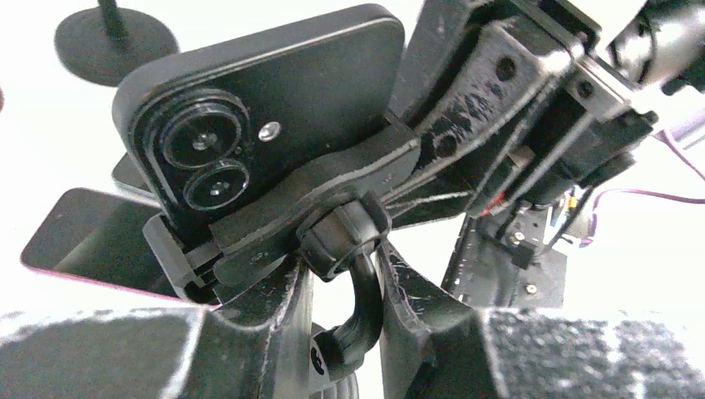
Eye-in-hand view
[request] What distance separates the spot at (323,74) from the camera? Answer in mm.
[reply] 85mm
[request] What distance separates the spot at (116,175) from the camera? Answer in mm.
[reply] 302mm
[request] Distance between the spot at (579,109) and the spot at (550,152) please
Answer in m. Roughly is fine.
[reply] 0.02m
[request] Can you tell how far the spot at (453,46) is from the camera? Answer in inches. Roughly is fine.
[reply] 5in
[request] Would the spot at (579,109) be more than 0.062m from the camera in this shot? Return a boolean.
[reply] true
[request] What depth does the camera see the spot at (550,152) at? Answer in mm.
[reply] 140mm
